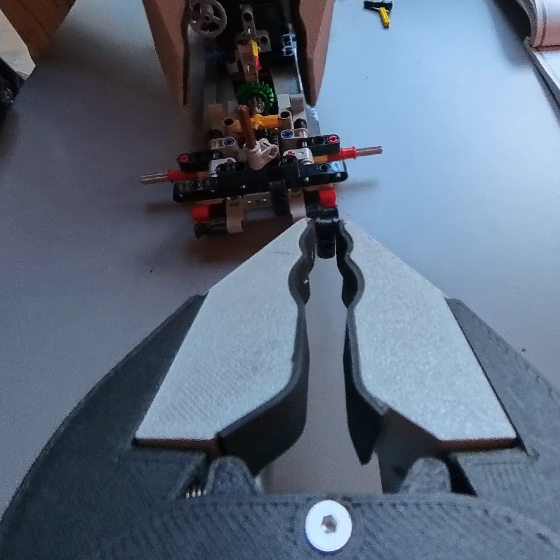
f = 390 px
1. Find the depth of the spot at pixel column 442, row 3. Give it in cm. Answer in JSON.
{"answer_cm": 30.2}
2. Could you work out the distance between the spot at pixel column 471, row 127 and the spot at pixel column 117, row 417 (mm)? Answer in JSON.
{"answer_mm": 251}
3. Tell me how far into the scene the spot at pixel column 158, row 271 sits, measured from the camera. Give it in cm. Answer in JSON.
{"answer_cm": 20.9}
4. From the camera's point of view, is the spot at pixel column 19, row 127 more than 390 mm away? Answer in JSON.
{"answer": false}
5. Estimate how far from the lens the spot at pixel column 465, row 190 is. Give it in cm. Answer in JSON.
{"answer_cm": 20.8}
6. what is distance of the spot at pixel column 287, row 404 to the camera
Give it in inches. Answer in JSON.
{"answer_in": 2.8}
